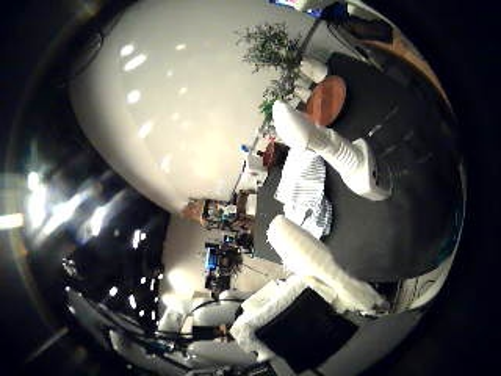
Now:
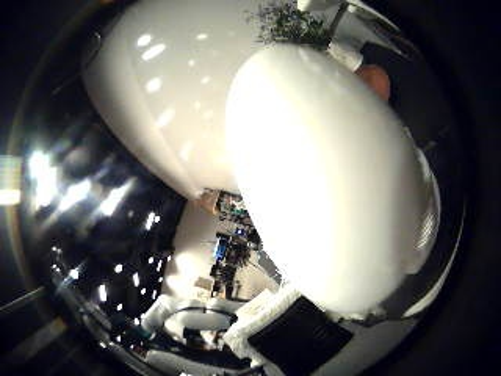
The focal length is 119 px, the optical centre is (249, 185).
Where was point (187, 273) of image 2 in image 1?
[180, 289]
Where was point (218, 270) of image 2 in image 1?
[212, 281]
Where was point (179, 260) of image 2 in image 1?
[171, 277]
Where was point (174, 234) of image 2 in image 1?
[162, 250]
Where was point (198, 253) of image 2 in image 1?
[188, 267]
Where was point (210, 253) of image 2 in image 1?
[201, 264]
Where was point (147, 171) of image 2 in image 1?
[129, 187]
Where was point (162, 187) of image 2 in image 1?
[144, 202]
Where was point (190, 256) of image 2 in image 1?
[181, 271]
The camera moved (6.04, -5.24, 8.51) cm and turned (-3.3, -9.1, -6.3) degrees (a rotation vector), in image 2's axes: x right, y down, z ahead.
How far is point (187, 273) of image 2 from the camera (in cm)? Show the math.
Match in image 1: (180, 289)
Lens distortion: too large to triangulate
Depth ~ 446.8 cm
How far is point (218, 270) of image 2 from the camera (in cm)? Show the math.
Match in image 1: (212, 281)
Lens distortion: too large to triangulate
Depth ~ 473.3 cm
